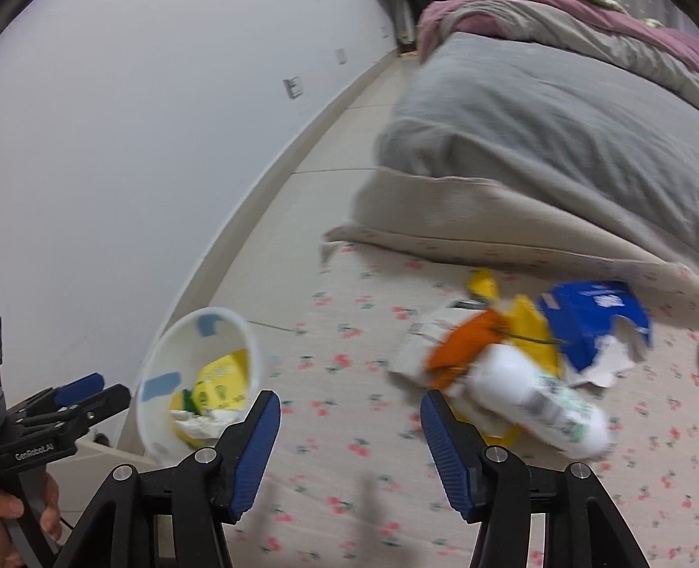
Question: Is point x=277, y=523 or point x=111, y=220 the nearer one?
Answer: Going with point x=277, y=523.

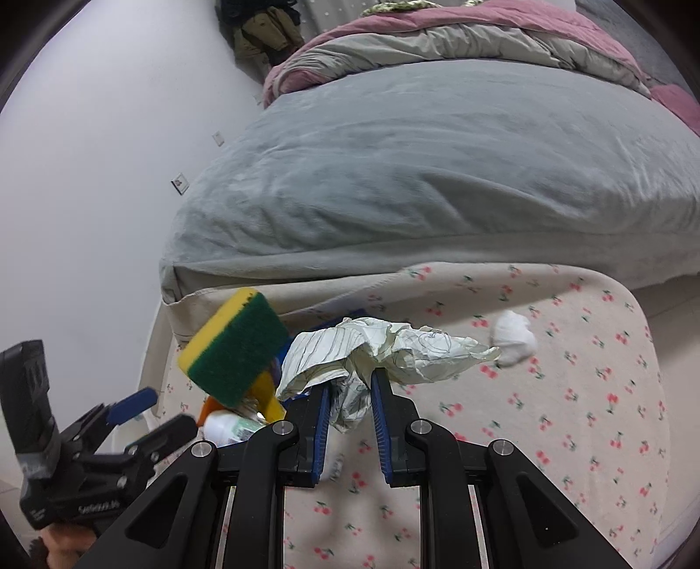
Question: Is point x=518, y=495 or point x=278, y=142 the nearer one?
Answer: Going with point x=518, y=495.

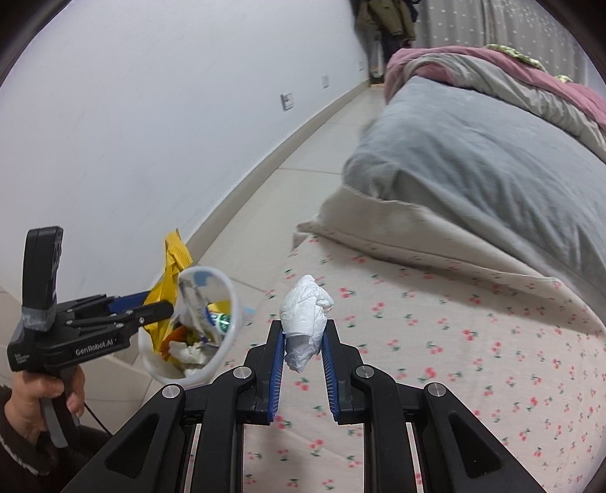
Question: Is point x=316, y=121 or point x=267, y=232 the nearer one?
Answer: Going with point x=267, y=232.

